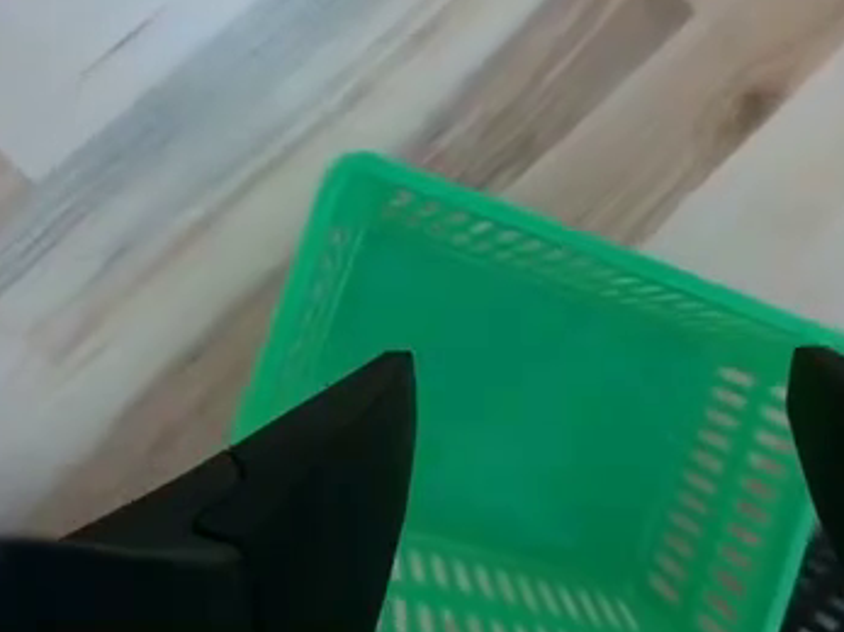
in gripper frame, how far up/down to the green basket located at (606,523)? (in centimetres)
12 cm down
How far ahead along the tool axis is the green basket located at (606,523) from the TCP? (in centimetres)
~12 cm
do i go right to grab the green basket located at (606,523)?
yes
